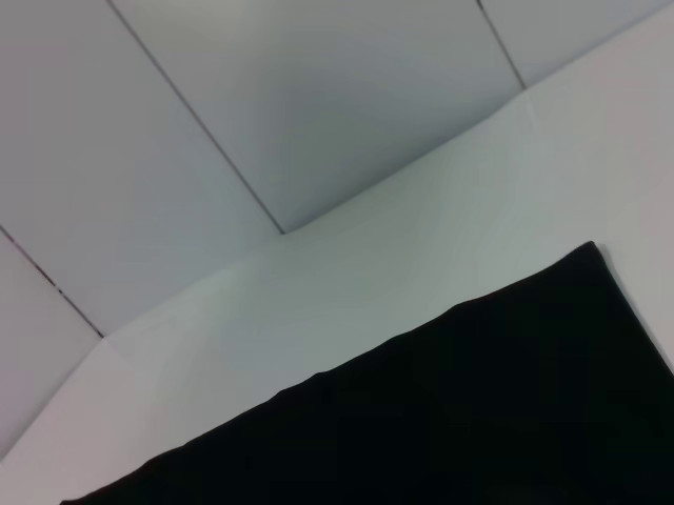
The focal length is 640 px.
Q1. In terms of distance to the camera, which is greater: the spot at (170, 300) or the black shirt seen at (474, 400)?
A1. The spot at (170, 300).

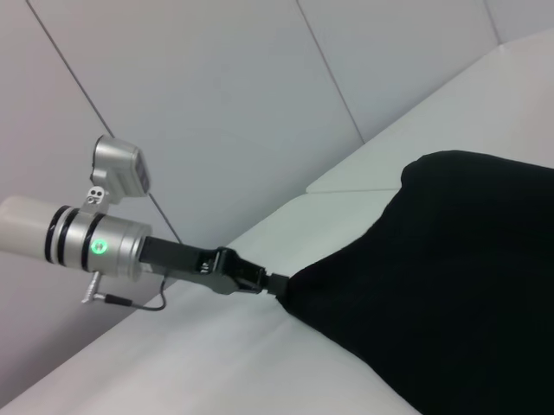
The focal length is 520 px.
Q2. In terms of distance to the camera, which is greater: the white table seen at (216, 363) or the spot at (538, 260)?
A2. The white table seen at (216, 363).

